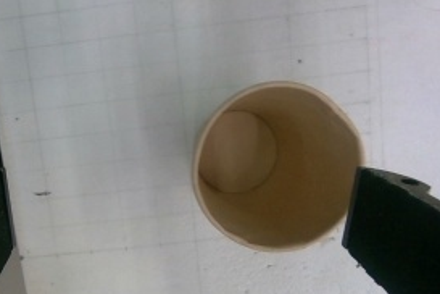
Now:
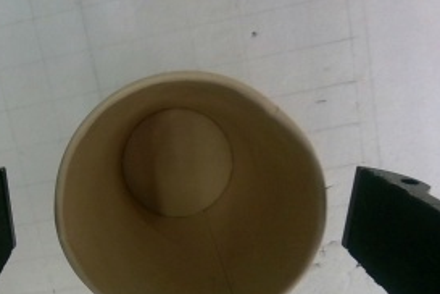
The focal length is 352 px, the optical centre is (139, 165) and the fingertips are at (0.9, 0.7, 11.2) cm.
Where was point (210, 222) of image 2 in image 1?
[258, 197]
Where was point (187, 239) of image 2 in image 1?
[246, 206]
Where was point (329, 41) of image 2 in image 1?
[353, 71]
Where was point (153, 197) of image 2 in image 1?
[215, 177]
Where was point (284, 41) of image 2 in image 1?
[321, 68]
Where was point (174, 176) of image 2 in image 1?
[232, 161]
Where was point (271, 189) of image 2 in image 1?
[316, 170]
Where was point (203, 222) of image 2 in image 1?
[253, 197]
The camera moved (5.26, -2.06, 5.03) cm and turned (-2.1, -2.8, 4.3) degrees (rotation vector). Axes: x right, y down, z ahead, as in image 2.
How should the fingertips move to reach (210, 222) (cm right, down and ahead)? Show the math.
Same point in image 1: (258, 197)
Lens distortion: small
Without the rotation = (258, 197) rotated by (2.1, 2.8, -4.3) degrees = (279, 175)
Parallax in x = 279 - 210 = 69 px
Pixels from centre = 279 - 139 = 140 px
Depth = (focal length × move right - pixels from centre × move ahead) / parallax = (352 × 5.26 - 140 × 5.03) / 69 = (1851.52 - 704.2) / 69 = 1147.32 / 69 = 16.6 cm
Right of the camera = (x - centre x) × depth / focal length = (210 - 139) × 16.6 / 352 = 3.3 cm
Down from the camera = (y - centre y) × depth / focal length = (222 - 165) × 16.6 / 352 = 2.7 cm
Offset = (right, down, depth) - fingertips = (3.3, 2.7, 16.6) - (0.9, 0.7, 11.2) = (2.4, 2.0, 5.4) cm
Between the fingers? no
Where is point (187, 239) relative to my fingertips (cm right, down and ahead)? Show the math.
Same point in image 1: (246, 206)
Lens distortion: small
Without the rotation = (246, 206) rotated by (2.1, 2.8, -4.3) degrees = (267, 185)
Parallax in x = 267 - 187 = 80 px
Pixels from centre = 267 - 139 = 128 px
Depth = (focal length × move right - pixels from centre × move ahead) / parallax = (352 × 5.26 - 128 × 5.03) / 80 = (1851.52 - 643.84) / 80 = 1207.68 / 80 = 15.1 cm
Right of the camera = (x - centre x) × depth / focal length = (187 - 139) × 15.1 / 352 = 2.1 cm
Down from the camera = (y - centre y) × depth / focal length = (239 - 165) × 15.1 / 352 = 3.2 cm
Offset = (right, down, depth) - fingertips = (2.1, 3.2, 15.1) - (0.9, 0.7, 11.2) = (1.2, 2.5, 3.9) cm
Between the fingers? no
